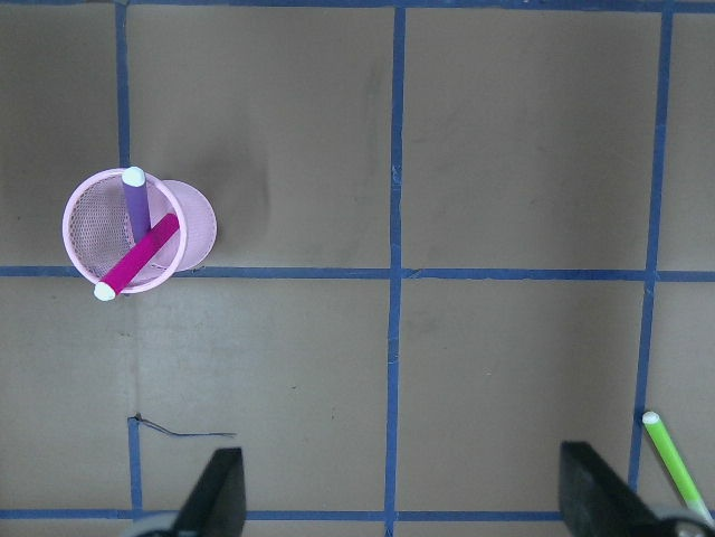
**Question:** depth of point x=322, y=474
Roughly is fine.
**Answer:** ~504 millimeters

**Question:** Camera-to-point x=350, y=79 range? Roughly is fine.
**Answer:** ~461 millimeters

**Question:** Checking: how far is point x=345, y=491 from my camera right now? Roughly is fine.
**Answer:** ~506 millimeters

